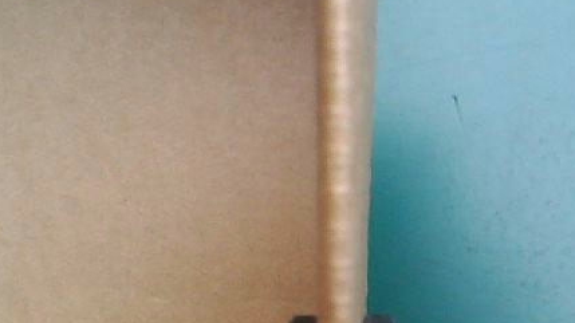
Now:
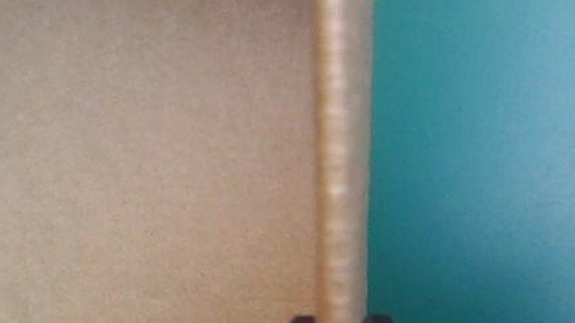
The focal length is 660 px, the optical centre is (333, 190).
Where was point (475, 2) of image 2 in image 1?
out of view
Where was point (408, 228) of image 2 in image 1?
hidden
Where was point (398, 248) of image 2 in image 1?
hidden
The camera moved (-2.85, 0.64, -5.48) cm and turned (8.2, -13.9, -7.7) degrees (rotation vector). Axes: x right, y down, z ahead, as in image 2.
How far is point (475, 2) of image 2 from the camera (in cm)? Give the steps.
In image 1: out of view, so can't triangulate
Estimated depth ~ 41.1 cm
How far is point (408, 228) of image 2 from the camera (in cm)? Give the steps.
In image 1: hidden, so can't triangulate
Estimated depth ~ 38.8 cm
